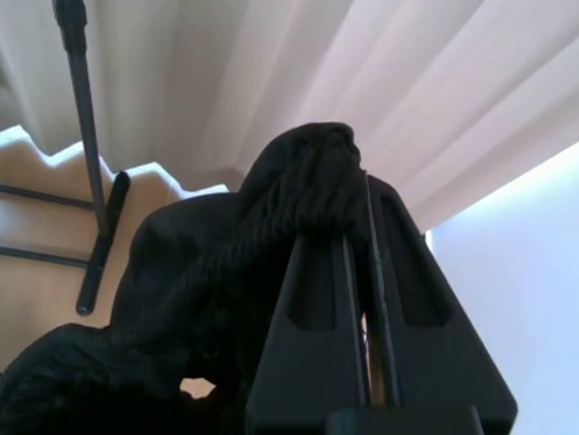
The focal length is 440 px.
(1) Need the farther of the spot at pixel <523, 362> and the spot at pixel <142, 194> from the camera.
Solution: the spot at pixel <142, 194>
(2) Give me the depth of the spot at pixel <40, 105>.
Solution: 104.1 cm
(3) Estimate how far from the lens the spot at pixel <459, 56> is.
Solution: 76.1 cm
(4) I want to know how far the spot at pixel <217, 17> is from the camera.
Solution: 77.1 cm
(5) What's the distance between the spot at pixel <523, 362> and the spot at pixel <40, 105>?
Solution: 123.7 cm
